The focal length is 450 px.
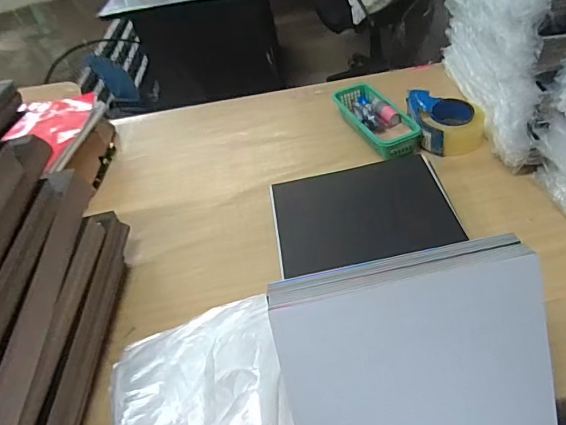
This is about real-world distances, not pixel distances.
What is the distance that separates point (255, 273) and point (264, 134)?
37.6cm

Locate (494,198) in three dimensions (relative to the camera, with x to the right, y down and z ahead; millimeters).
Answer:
(350, -23, 692)

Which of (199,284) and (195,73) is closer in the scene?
(199,284)

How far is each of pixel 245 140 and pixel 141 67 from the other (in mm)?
1894

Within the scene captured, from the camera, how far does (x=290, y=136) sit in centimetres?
94.4

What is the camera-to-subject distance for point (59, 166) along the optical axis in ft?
2.868

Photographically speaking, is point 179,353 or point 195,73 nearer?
point 179,353

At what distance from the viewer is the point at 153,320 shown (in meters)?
0.667

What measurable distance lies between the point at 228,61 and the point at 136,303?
215.0 centimetres

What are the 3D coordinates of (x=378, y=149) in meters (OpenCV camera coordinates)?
(0.179, -0.114, 0.810)

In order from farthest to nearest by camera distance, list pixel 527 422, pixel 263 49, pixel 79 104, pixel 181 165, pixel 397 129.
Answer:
pixel 263 49
pixel 79 104
pixel 181 165
pixel 397 129
pixel 527 422

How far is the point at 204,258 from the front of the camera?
0.738 meters

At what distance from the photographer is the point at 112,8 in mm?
2514

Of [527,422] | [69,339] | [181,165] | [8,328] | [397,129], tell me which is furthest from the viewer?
[181,165]

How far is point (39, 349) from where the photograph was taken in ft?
1.713

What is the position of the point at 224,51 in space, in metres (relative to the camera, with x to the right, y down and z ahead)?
(-0.295, -0.870, 2.594)

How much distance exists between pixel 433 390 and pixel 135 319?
1.396 feet

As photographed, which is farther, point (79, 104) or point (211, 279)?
point (79, 104)

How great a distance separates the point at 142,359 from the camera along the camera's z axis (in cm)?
58.3

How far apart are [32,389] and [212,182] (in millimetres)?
467

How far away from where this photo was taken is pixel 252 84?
2.660 m

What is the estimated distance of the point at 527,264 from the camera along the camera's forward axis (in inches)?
15.02

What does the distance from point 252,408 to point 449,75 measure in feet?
2.889
